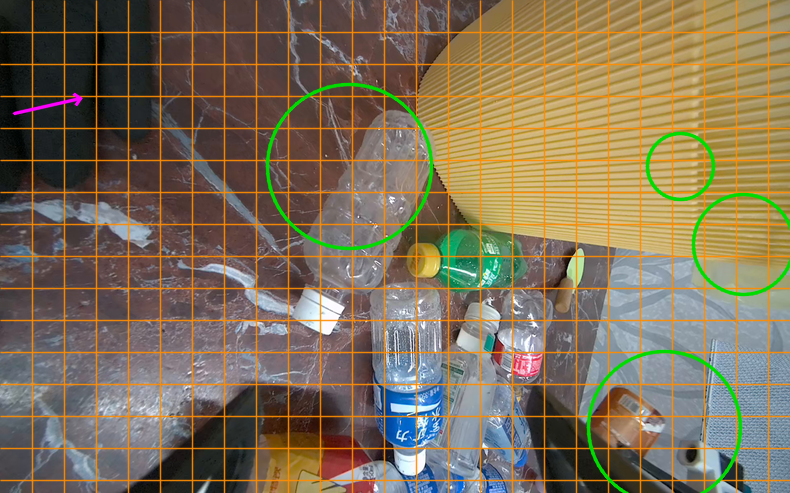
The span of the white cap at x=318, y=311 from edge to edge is 29 millimetres.
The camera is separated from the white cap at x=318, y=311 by 185 millimetres.
